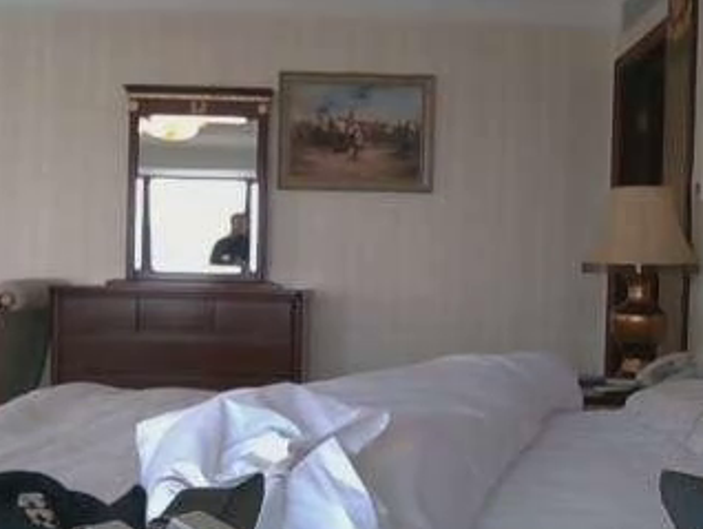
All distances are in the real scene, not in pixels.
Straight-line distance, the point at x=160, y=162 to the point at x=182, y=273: 56 cm.
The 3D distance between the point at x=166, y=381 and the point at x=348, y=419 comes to 295 cm.
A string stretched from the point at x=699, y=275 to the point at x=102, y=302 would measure 255 cm.
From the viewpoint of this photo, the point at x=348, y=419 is 117 cm away.
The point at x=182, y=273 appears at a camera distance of 441 cm.
